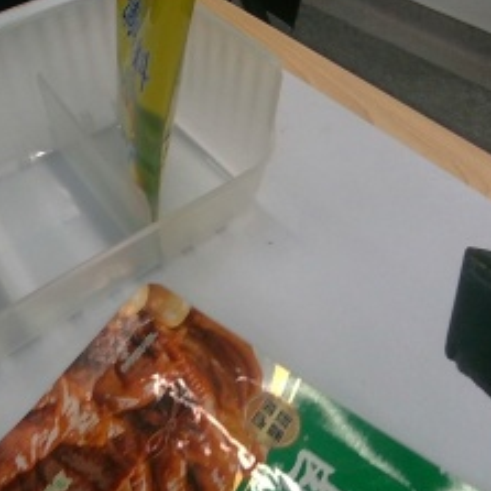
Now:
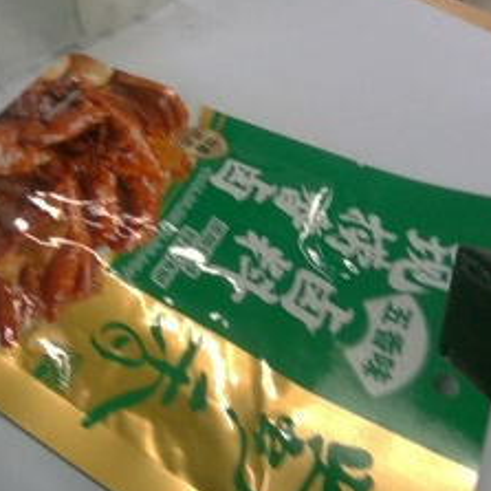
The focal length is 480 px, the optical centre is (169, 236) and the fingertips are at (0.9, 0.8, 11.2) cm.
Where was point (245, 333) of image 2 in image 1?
out of view
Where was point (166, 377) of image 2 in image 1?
out of view
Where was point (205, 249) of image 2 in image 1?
out of view
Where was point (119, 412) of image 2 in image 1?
out of view
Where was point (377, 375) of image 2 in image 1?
out of view
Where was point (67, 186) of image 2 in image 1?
[139, 472]
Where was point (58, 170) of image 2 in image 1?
[130, 448]
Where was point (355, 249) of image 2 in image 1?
out of view
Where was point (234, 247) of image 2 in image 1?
out of view
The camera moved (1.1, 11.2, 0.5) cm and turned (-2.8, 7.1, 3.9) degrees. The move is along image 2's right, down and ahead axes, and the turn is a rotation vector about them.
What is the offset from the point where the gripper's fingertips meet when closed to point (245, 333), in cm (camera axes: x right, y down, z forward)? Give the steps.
In image 1: out of view, so can't triangulate
Depth: about 16.6 cm
Right of the camera = (x - centre x) * depth / focal length = (245 - 169) * 16.6 / 480 = 2.6 cm
Down from the camera = (y - centre y) * depth / focal length = (333 - 236) * 16.6 / 480 = 3.4 cm
From the fingertips = (right, down, depth) - fingertips = (2.6, 3.4, 16.6) - (0.9, 0.8, 11.2) = (1.7, 2.6, 5.4) cm
If I closed now, would that point be between the fingertips? no
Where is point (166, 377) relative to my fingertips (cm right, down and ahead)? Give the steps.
In image 1: out of view, so can't triangulate
Depth: about 15.8 cm
Right of the camera = (x - centre x) * depth / focal length = (166 - 169) * 15.8 / 480 = -0.1 cm
Down from the camera = (y - centre y) * depth / focal length = (377 - 236) * 15.8 / 480 = 4.6 cm
From the fingertips = (right, down, depth) - fingertips = (-0.1, 4.6, 15.8) - (0.9, 0.8, 11.2) = (-1.0, 3.8, 4.6) cm
If I closed now, would that point be between the fingertips? no
